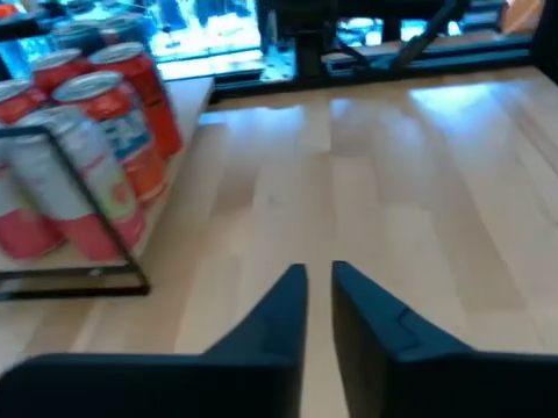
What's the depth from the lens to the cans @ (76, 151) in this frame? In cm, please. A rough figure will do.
The cans @ (76, 151) sits about 26 cm away.

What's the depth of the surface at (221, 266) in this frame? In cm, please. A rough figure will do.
The surface at (221, 266) sits about 37 cm away.

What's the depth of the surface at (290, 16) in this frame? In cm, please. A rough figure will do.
The surface at (290, 16) sits about 57 cm away.

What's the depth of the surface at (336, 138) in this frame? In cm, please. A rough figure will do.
The surface at (336, 138) sits about 51 cm away.

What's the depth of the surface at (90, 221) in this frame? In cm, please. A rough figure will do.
The surface at (90, 221) sits about 29 cm away.

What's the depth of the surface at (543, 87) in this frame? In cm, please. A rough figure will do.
The surface at (543, 87) sits about 54 cm away.

